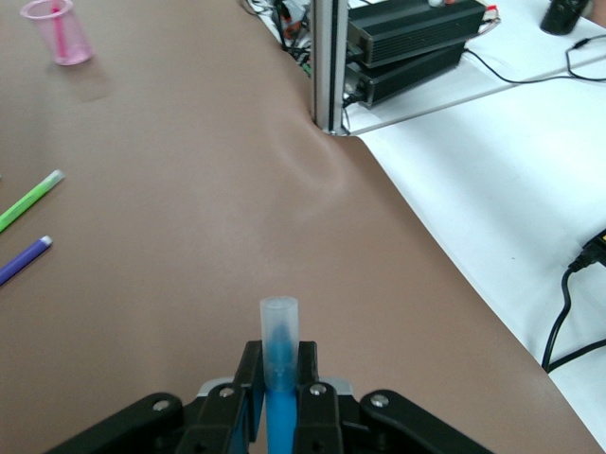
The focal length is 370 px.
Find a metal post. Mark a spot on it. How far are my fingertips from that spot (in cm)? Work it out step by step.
Where the fingertips would meet: at (281, 361), depth: about 16.4 cm
Metal post: at (327, 66), depth: about 53.5 cm
Ahead = object depth - fingertip depth = 53.5 - 16.4 = 37.1 cm
Right of the fingertips: about 4.3 cm
Down from the fingertips: about -29.7 cm
Straight-line distance = sqrt(ahead^2 + right^2 + down^2) = sqrt(37.1^2 + 4.3^2 + (-29.7)^2) = 47.7 cm
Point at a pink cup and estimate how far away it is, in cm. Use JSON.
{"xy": [59, 31], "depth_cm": 72.2}
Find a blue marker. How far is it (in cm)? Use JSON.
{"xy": [279, 345], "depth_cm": 14.4}
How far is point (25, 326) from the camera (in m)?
0.435
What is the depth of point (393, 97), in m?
0.692
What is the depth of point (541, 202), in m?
0.533
